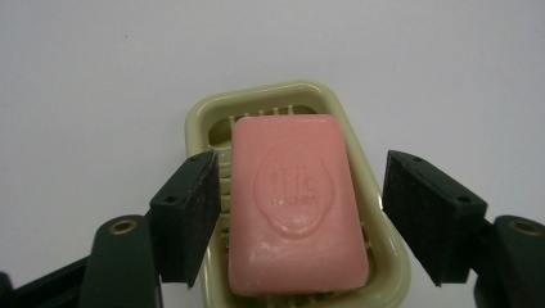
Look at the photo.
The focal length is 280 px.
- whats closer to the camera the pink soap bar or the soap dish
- The pink soap bar.
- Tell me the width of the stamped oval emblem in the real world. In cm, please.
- 3.5 cm.
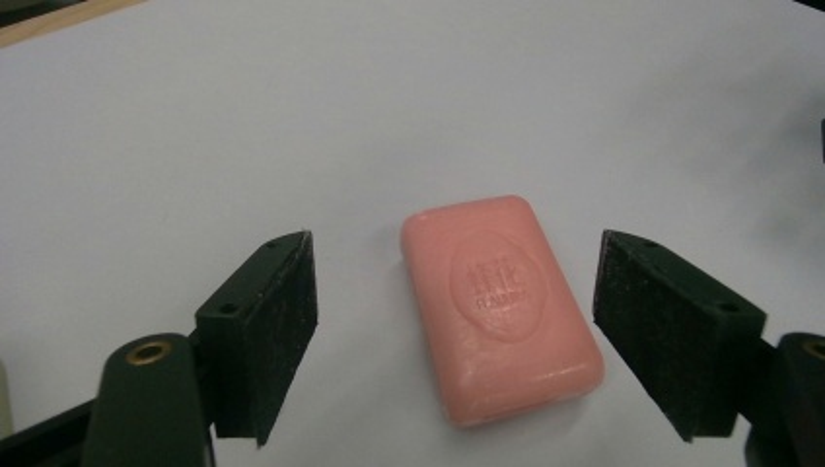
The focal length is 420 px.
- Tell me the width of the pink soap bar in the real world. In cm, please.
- 5.1 cm.
